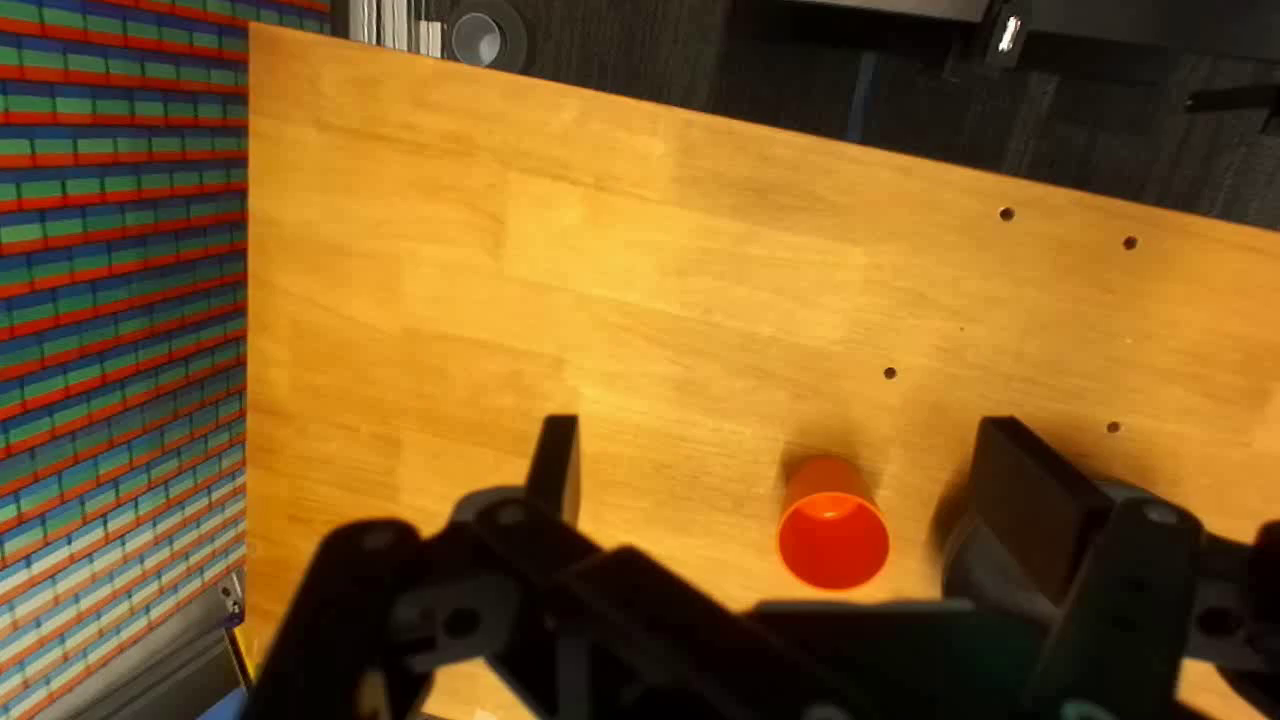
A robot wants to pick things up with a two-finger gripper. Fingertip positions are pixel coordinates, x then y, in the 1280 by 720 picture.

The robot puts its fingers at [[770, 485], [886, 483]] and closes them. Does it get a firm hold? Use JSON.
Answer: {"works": false, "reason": "blocked"}

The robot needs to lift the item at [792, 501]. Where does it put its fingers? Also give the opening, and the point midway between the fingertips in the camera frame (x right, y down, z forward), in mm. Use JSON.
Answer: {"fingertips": [[820, 507], [828, 447]], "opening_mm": 48, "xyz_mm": [131, 83, 529]}

